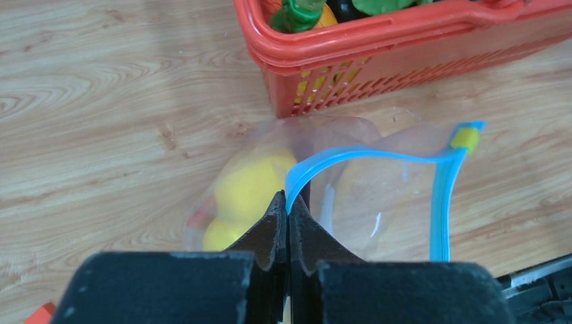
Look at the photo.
Who's closer to the camera, pixel (434, 175) or pixel (359, 43)?
Answer:
Pixel (359, 43)
Find the depth of pixel (157, 200). (in centimetres)
Answer:
35.6 cm
At what distance from the camera does pixel (464, 68) appear, in centimetres?
Answer:
37.0 cm
Is it more than 23 cm from the camera to pixel (92, 99)? (yes/no)
Answer:
Yes
What's the depth to pixel (48, 177), in centimetres?
Answer:
34.6 cm
